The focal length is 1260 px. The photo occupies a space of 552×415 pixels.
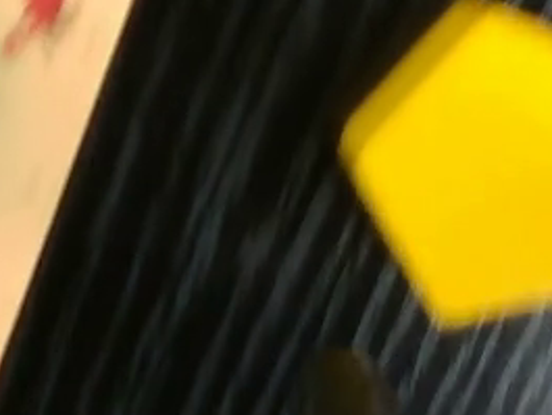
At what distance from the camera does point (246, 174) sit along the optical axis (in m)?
0.16

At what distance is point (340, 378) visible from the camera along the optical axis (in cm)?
10.5

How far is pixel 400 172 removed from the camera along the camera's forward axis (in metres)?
0.14

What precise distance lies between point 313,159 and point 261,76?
1.3cm

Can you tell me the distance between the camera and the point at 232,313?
16.4 cm

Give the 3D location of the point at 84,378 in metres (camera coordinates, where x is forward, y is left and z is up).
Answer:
(0.165, 0.025, -0.022)

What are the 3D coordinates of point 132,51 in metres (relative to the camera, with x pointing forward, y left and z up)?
(0.152, 0.017, 0.019)

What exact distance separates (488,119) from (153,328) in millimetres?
51

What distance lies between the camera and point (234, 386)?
0.17 metres

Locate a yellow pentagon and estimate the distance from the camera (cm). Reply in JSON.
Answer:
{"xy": [515, 161], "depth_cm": 14.5}

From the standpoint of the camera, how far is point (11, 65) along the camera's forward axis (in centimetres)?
14.6

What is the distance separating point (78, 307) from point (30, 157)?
0.073 ft

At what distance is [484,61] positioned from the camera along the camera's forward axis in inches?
5.59

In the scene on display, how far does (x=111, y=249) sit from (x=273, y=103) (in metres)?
0.03

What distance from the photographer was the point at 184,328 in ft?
0.54
